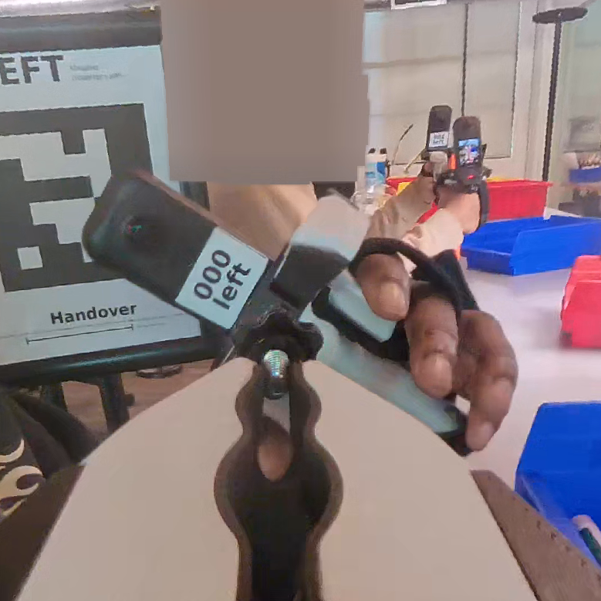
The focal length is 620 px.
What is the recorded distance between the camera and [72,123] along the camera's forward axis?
1.894ft

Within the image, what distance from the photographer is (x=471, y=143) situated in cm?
117.3

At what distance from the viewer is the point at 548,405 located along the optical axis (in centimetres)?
44.8

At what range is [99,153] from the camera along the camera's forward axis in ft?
1.917

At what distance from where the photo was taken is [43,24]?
566 millimetres

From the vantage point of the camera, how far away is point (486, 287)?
1.407m

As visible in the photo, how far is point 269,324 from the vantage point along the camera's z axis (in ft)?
0.551
